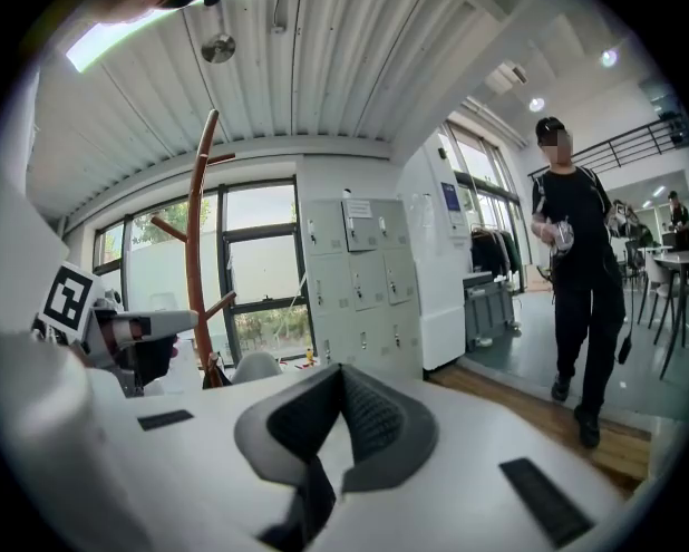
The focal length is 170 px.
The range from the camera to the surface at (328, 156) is 179cm.
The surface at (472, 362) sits 126cm from the camera.
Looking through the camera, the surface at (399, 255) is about 136cm away.
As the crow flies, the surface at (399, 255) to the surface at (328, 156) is 150cm.
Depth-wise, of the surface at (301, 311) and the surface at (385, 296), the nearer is the surface at (385, 296).
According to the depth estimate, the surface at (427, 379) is 136cm from the camera.
